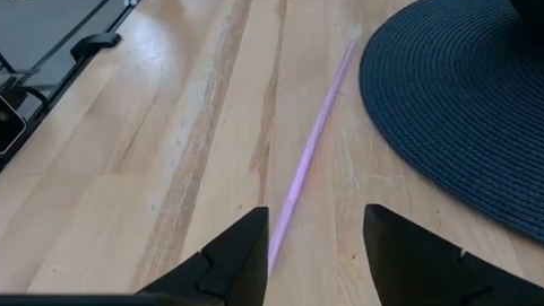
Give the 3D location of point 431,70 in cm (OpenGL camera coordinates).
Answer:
(13.7, 7.1, -31.1)

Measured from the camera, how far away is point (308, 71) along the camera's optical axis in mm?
345

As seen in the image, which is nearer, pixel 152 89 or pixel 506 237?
pixel 506 237

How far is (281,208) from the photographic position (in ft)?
0.780

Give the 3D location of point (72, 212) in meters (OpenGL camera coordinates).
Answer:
(-0.144, -0.043, -0.265)

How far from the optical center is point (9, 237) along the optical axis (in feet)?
0.848

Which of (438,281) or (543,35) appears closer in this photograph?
(438,281)

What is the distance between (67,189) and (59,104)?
135 mm

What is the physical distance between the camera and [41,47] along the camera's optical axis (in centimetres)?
253.0

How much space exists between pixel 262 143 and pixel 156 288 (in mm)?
227

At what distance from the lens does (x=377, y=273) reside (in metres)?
0.093

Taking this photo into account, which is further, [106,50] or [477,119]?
[106,50]

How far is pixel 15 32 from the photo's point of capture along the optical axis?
273.7cm

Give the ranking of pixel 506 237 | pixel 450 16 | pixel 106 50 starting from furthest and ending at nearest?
pixel 106 50 > pixel 450 16 > pixel 506 237

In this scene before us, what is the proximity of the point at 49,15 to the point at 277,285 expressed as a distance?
340.0 cm

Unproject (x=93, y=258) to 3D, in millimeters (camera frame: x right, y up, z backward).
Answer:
(-114, -67, -234)

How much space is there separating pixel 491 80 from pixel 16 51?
3.038m

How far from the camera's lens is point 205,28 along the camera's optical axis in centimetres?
44.8

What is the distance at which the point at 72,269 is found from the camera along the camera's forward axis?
0.756ft

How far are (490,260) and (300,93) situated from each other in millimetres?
196

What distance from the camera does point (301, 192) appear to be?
9.62 inches

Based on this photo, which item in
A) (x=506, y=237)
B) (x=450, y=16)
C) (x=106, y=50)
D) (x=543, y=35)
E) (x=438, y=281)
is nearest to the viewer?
(x=438, y=281)
